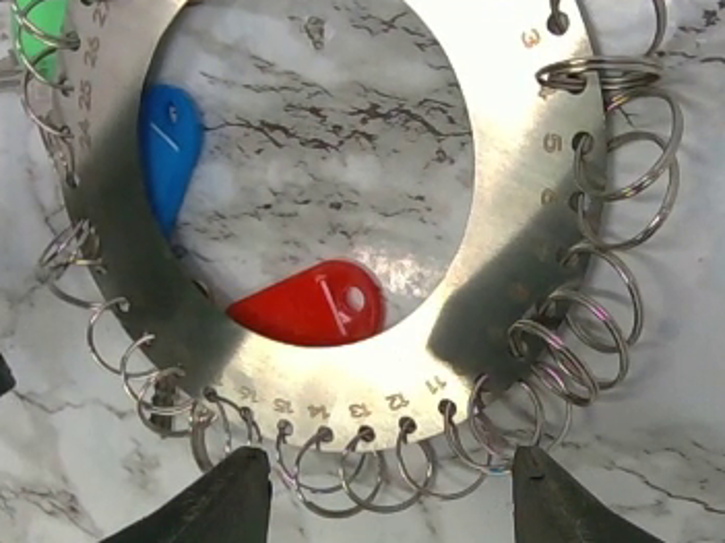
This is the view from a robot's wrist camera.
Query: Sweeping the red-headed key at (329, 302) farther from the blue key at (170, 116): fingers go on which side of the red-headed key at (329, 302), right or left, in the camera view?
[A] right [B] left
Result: B
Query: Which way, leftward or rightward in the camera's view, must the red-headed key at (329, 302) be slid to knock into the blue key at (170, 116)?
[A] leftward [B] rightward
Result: A
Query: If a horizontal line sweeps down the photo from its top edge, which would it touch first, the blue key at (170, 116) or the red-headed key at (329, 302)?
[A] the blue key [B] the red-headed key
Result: A
